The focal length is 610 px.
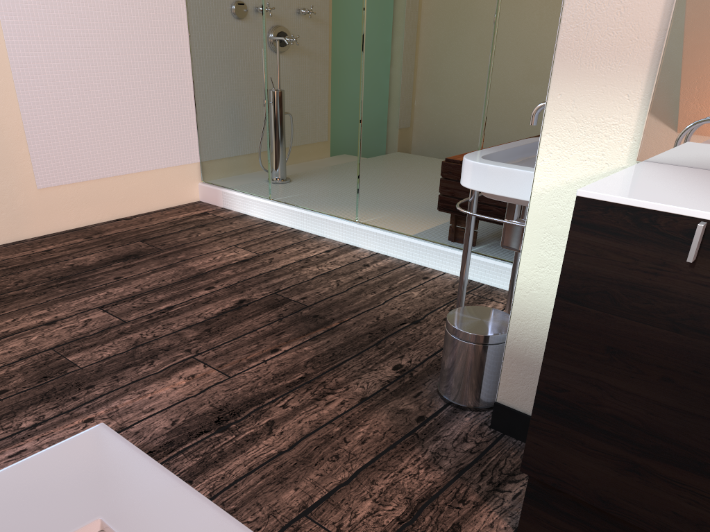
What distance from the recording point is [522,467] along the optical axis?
136 cm

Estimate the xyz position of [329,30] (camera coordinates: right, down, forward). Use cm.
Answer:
(-13, -118, 312)

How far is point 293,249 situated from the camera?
3.31 metres

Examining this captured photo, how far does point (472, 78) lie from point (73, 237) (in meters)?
2.27

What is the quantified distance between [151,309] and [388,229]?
1.28m

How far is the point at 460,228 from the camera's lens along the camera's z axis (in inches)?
116

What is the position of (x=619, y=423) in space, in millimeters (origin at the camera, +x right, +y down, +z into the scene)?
(507, 302, 1168)

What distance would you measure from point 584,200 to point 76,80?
3094 millimetres

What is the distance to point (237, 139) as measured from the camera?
12.5ft

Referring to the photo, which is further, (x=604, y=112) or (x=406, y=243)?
(x=406, y=243)

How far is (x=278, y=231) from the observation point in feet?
11.8

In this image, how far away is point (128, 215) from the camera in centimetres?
380

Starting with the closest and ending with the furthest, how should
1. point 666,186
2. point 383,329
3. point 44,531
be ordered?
1. point 44,531
2. point 666,186
3. point 383,329

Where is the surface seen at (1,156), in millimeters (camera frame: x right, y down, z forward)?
(-1799, -557, 3157)

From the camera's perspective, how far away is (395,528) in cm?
148

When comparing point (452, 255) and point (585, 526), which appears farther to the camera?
point (452, 255)

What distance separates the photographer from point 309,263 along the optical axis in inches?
123

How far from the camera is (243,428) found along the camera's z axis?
5.98 ft

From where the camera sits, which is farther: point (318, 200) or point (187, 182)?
point (187, 182)

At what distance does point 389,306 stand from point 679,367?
164cm

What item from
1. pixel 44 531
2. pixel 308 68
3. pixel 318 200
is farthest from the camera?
pixel 318 200

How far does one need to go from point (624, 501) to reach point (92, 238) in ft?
9.86

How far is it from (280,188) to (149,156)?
85 centimetres
